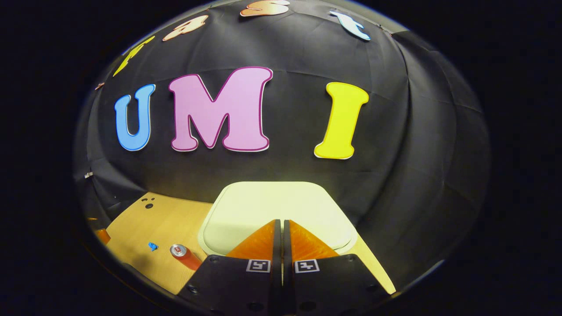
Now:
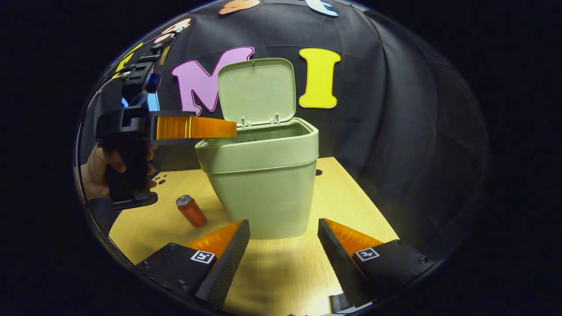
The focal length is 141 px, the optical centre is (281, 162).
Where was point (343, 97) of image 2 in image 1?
[360, 145]
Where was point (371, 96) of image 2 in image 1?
[388, 144]
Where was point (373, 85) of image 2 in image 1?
[392, 132]
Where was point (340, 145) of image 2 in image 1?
[346, 194]
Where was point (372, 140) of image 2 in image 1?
[378, 188]
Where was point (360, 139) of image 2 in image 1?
[367, 188]
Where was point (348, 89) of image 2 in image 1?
[367, 136]
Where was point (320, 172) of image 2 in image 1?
hidden
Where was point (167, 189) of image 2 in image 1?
[155, 217]
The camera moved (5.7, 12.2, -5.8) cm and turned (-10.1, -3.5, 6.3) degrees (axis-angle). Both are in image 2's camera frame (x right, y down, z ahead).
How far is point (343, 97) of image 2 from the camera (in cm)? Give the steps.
Match in image 1: (360, 145)
Lens distortion: too large to triangulate
Depth ≈ 47.7 cm
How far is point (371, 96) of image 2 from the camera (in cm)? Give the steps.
Match in image 1: (388, 144)
Lens distortion: too large to triangulate
Depth ≈ 46.6 cm
